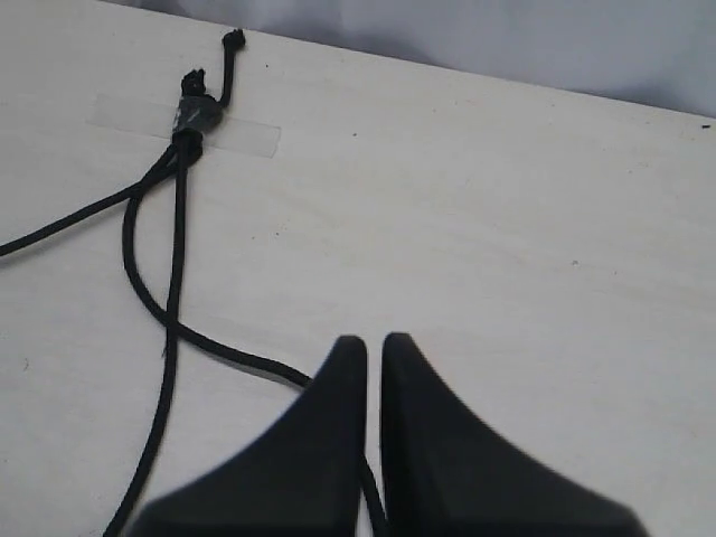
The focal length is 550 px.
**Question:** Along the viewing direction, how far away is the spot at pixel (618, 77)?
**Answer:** 448 millimetres

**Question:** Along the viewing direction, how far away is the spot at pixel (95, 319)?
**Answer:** 332 millimetres

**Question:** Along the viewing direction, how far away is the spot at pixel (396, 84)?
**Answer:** 454 millimetres

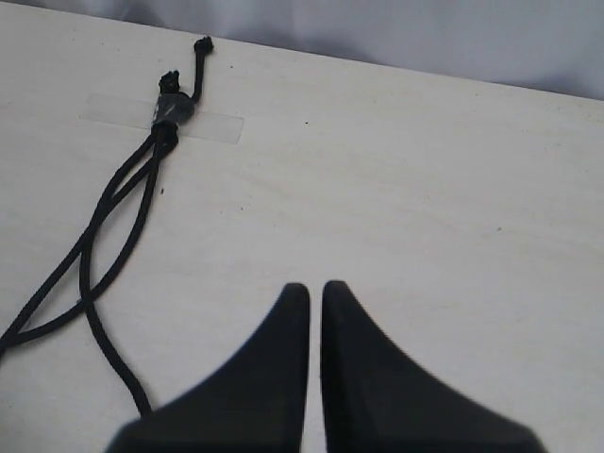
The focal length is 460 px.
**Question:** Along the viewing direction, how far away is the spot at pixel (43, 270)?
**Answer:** 332 millimetres

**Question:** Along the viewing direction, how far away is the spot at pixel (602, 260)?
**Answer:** 352 millimetres

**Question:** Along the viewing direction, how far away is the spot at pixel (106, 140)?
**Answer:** 398 millimetres

